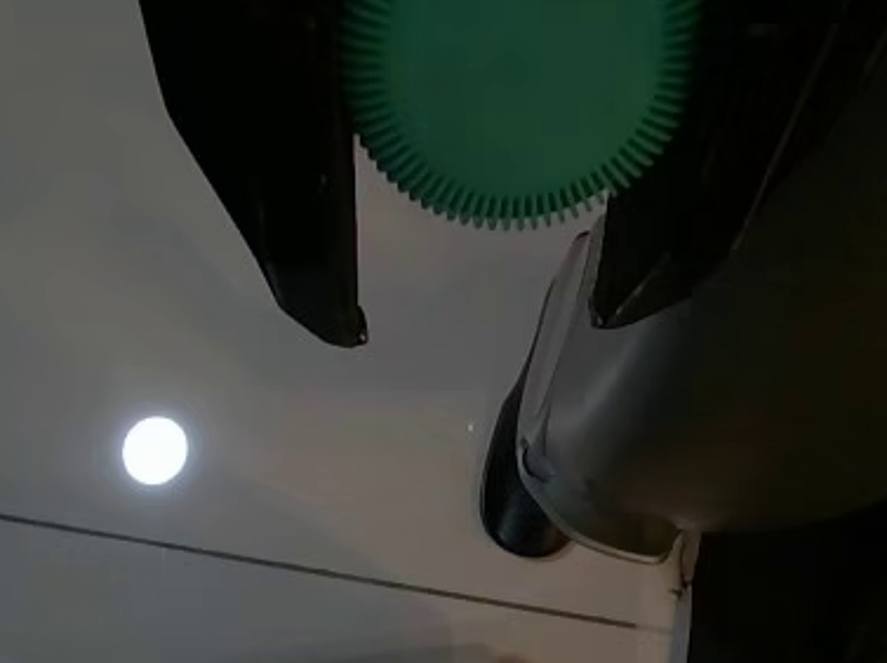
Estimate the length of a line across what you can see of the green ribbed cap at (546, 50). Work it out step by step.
True size ≈ 2.8 cm
Edges: (344, 50), (692, 50)
Size in the image = 692 − 344 = 348 px
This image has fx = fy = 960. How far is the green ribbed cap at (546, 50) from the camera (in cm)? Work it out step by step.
Distance = focal length × true size ÷ size in the image = 960 × 2.8 ÷ 348 = 7.7 cm
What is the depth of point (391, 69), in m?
0.078
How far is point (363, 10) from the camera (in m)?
0.075
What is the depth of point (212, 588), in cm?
62.0
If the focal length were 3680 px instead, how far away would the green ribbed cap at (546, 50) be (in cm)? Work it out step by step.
Distance = focal length × true size ÷ size in the image = 3680 × 2.8 ÷ 348 = 29.6 cm
